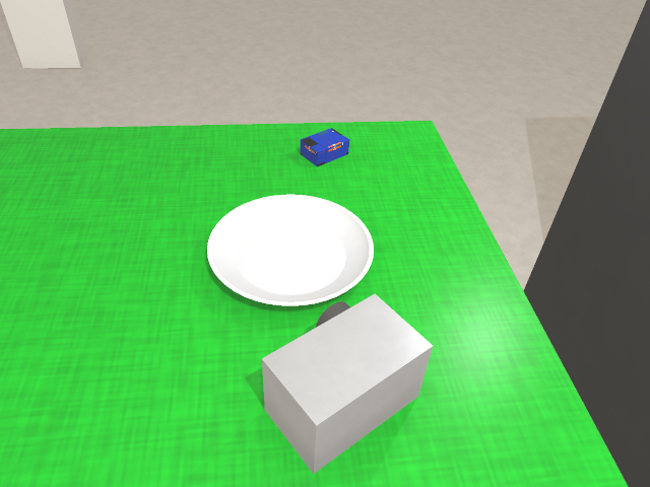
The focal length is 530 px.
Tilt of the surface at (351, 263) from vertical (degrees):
60
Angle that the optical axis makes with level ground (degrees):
42
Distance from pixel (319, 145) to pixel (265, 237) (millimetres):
181
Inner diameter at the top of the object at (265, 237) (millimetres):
173
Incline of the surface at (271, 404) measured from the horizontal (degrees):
90
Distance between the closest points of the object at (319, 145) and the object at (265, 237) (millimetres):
92
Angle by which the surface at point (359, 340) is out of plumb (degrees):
90
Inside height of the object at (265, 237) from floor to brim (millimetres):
16
